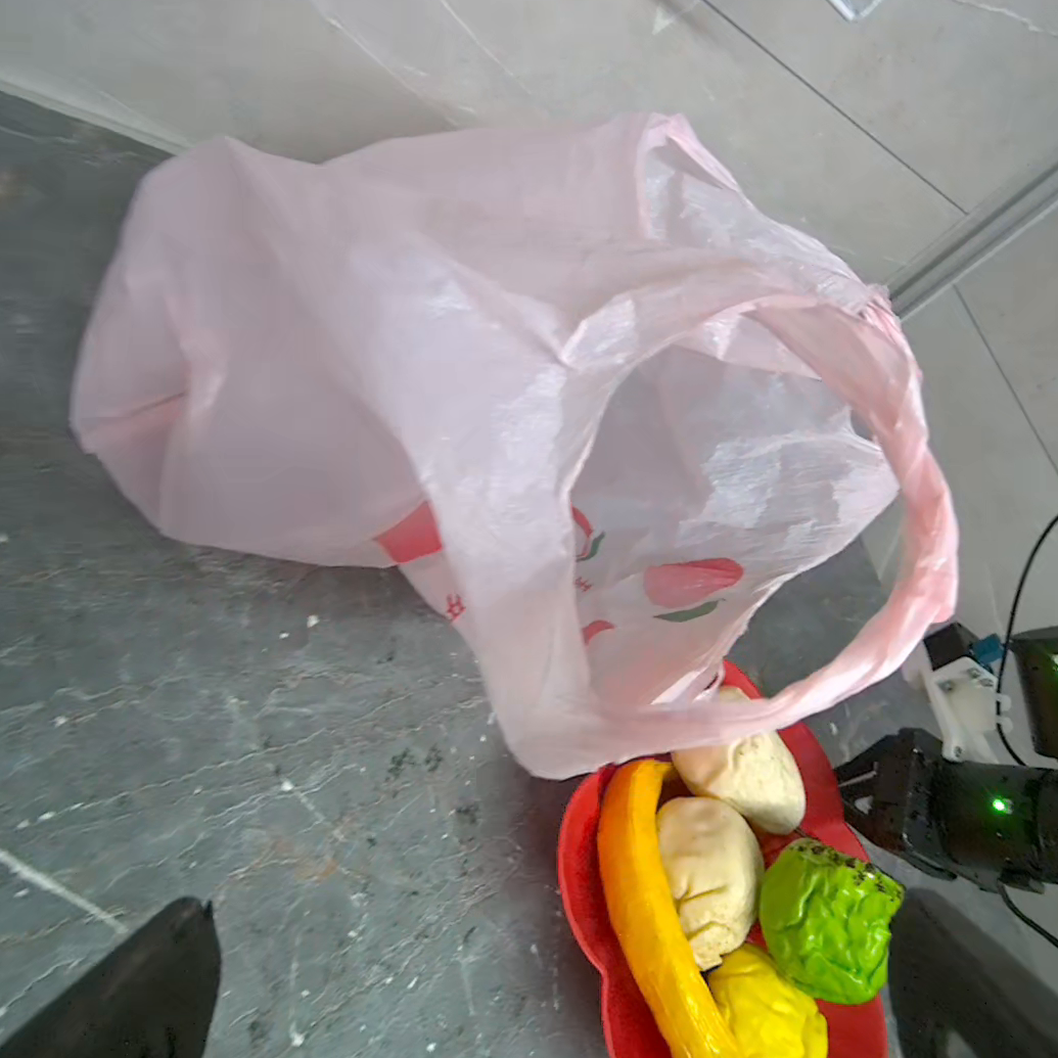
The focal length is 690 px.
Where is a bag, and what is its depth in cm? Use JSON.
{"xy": [491, 362], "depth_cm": 19.6}
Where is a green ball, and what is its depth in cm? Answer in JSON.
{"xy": [832, 903], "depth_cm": 36.2}
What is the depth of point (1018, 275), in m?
0.71
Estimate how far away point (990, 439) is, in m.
0.73
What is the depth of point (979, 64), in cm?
55.8
